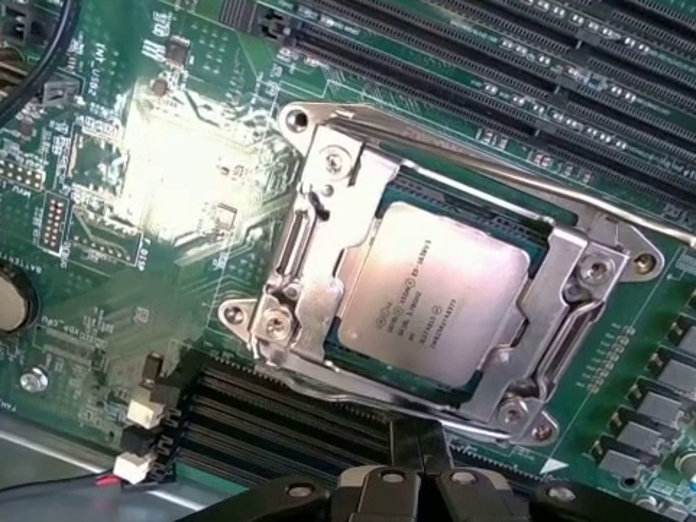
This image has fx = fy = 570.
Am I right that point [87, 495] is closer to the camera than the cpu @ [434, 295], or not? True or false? False.
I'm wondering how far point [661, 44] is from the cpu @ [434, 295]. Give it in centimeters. Roughly 7.6 centimeters.
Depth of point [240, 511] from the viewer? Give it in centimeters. Roughly 9.5 centimeters.
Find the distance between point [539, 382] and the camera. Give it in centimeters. Roughly 15.0 centimeters.
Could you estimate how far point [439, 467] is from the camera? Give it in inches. Roughly 4.8 inches.
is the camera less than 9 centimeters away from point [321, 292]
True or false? False.
